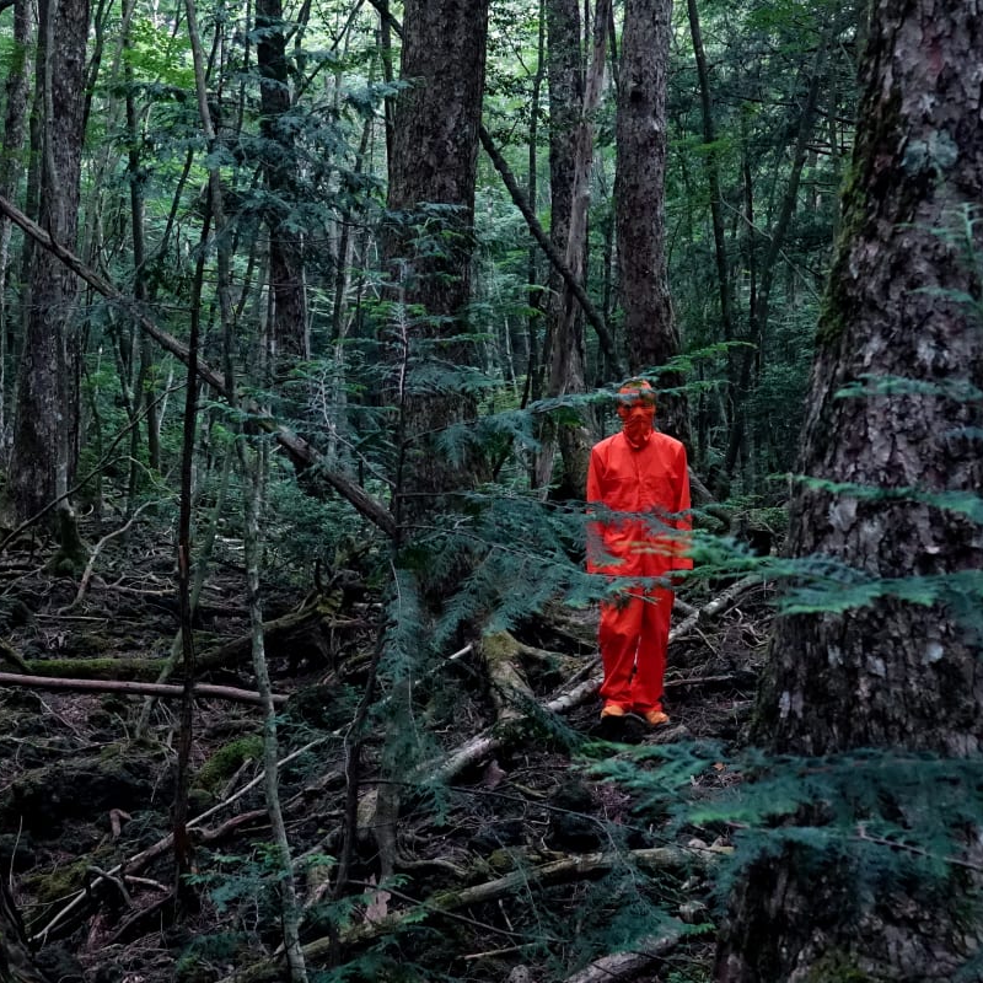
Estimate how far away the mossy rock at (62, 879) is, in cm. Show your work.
Edge pixels: (27, 890), (89, 860)
Actual size ≈ 36.5 cm
Size in pixels = √((89 - 27)² + (890 - 860)²) = 69 px
Focal length ≈ 1050 px
Distance = focal length × actual size / size in pixels = 1050 × 36.5 / 69 = 555.4 cm
